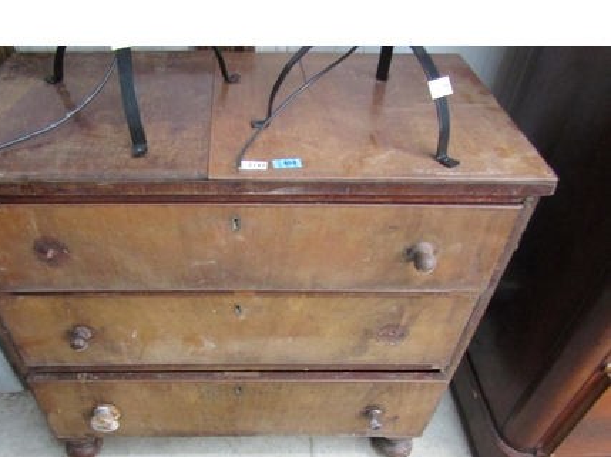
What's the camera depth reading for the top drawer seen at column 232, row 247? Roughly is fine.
1072 millimetres

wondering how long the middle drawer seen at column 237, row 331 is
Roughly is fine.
825 millimetres

